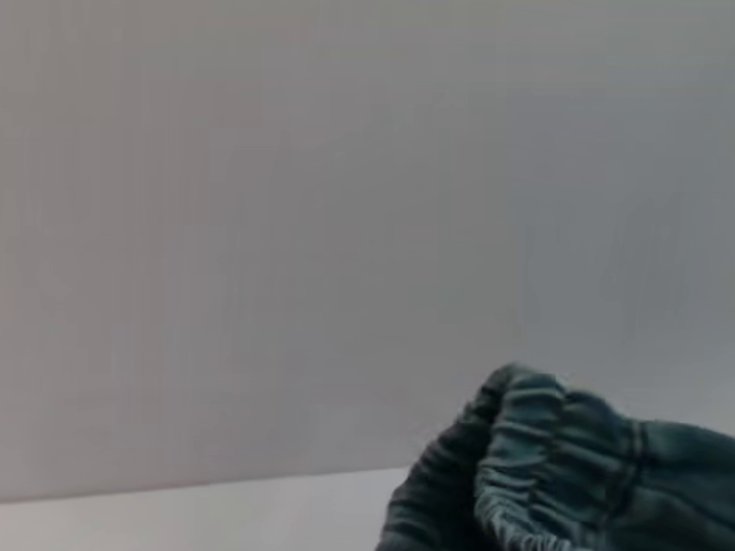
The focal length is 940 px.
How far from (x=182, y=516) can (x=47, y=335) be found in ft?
0.390

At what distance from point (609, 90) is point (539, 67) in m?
0.030

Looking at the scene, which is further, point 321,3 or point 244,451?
point 244,451

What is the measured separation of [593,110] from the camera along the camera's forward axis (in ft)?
1.143

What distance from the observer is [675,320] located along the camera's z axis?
42.0cm

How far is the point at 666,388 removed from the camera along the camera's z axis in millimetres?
445

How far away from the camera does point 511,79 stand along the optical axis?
1.097 feet

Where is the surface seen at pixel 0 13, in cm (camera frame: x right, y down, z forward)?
(-11.1, -7.9, 29.3)

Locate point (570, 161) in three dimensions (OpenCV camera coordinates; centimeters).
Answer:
(7.8, -4.4, 36.0)

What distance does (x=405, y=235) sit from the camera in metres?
0.367

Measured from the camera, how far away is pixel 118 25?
301 mm

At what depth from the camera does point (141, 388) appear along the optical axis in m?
0.395

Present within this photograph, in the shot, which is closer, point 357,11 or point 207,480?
point 357,11

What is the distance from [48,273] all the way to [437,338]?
0.158 meters

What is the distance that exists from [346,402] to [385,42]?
169 millimetres

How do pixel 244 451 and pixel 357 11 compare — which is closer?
pixel 357 11

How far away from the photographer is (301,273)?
369 millimetres

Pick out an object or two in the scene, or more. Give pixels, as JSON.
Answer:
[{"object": "gathered elastic waist", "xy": [562, 469]}]
